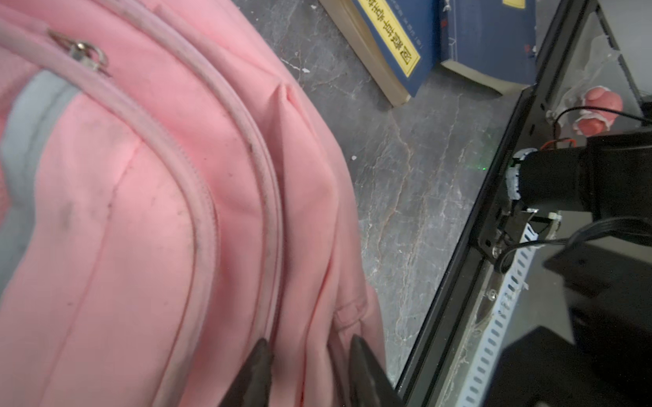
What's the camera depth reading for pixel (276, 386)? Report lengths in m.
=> 0.099 meters
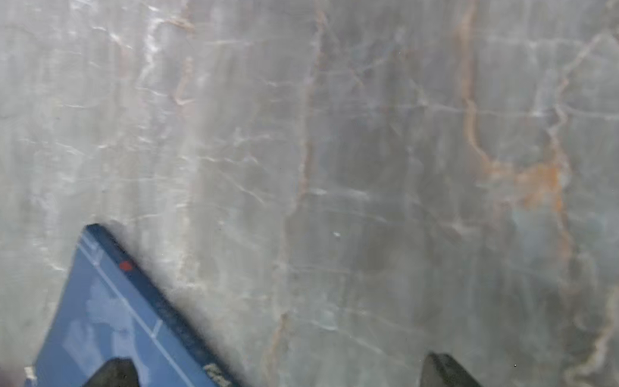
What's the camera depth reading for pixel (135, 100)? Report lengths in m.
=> 0.186 meters
